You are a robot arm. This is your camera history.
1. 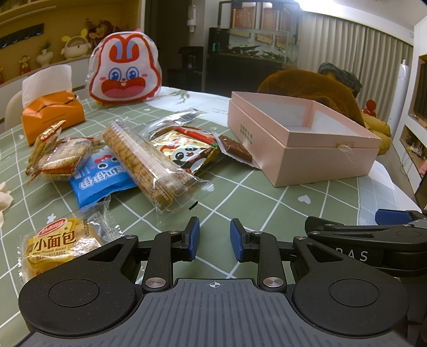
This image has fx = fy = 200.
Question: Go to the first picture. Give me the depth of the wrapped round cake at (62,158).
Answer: 184 millimeters

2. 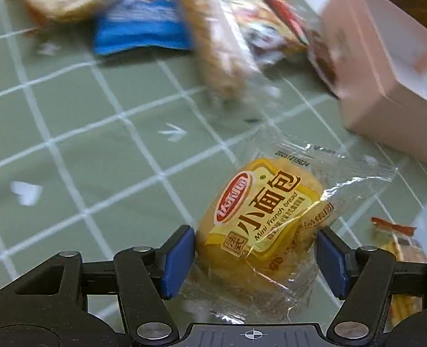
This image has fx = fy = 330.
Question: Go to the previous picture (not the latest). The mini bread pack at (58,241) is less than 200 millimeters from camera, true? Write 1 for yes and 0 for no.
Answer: 1

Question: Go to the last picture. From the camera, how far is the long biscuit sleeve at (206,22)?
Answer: 221 millimeters

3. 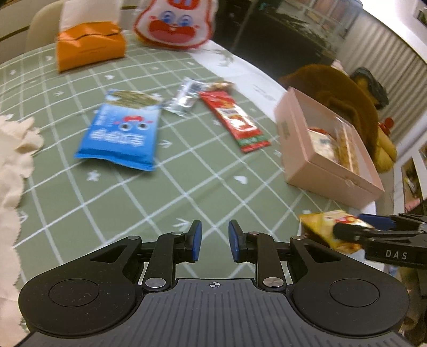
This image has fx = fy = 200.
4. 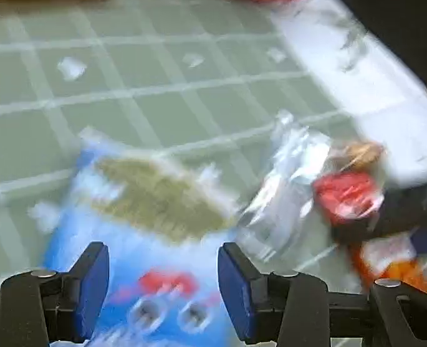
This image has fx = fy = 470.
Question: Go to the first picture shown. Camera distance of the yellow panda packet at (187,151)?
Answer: 236 millimeters

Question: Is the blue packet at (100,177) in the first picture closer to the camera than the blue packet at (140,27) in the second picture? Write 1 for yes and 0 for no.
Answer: 1

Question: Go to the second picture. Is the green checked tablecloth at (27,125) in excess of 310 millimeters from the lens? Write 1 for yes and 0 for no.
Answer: 0

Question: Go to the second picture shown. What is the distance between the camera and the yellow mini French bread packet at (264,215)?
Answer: 130 millimeters

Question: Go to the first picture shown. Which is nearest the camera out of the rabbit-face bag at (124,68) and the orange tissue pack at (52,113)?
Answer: the orange tissue pack

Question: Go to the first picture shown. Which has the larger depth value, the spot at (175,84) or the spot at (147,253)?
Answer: the spot at (175,84)

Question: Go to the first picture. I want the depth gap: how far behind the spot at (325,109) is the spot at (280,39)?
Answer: 1334 millimeters

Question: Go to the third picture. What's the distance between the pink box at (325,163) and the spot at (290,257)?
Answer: 195 millimeters

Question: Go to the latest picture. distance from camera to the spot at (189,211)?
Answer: 228 millimeters

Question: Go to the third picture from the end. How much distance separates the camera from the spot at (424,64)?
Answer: 413 millimeters

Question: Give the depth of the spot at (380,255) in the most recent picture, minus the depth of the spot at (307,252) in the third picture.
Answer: 208 millimeters

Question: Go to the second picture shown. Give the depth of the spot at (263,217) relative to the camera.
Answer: 130 millimeters

